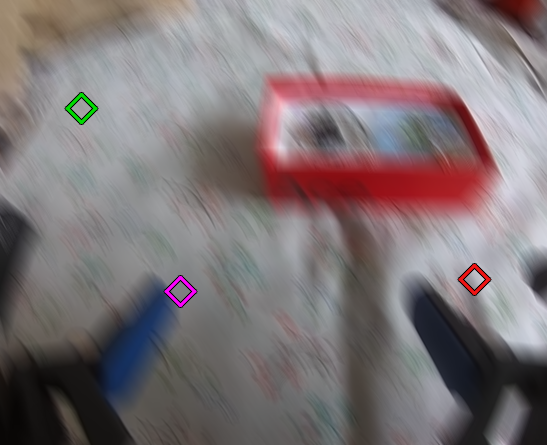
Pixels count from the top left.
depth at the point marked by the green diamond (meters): 0.349
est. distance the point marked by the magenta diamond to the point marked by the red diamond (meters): 0.229
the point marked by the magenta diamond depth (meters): 0.202
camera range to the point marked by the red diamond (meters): 0.176
